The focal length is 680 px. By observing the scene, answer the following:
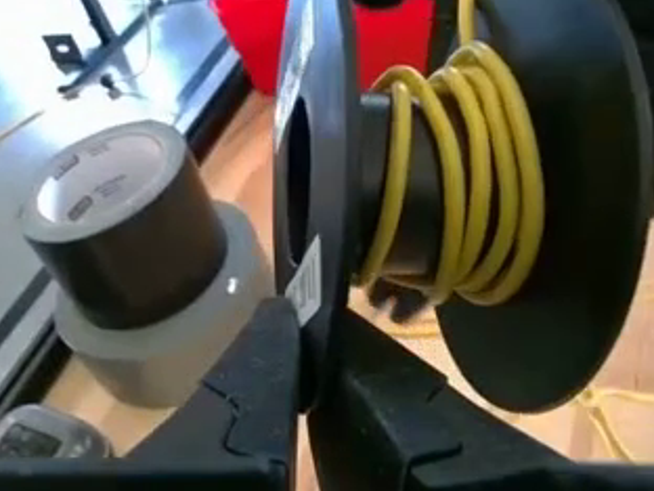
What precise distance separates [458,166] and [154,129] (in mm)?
318

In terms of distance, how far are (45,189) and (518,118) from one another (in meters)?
0.340

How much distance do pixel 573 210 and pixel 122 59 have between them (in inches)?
123.23

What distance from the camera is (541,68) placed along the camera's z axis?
0.345 feet

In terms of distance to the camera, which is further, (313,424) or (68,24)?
(68,24)

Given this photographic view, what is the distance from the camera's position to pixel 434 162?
104 millimetres

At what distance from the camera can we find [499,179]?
0.103 metres

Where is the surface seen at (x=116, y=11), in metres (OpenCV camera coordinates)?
(-1.070, -1.188, 3.291)

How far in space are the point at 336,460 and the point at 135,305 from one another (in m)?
0.311

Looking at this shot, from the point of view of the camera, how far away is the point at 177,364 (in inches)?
14.98

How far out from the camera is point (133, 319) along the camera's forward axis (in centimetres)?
38.0

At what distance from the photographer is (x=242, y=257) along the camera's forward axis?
40.9cm

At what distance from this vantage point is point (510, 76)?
0.105 m

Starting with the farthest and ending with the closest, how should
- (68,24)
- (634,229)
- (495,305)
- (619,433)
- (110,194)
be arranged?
1. (68,24)
2. (110,194)
3. (619,433)
4. (495,305)
5. (634,229)

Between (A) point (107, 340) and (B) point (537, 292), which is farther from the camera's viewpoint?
(A) point (107, 340)

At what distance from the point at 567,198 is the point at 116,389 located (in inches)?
13.89

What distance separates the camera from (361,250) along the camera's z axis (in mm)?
107

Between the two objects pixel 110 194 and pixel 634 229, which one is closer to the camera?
pixel 634 229

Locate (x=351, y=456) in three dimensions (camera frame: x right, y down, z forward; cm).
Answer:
(0.2, 2.3, 7.5)

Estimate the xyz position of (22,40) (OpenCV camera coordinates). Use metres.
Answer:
(-1.648, -1.106, 3.434)

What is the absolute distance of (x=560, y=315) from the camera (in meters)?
0.101

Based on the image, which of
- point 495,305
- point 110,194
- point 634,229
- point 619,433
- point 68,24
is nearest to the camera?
point 634,229
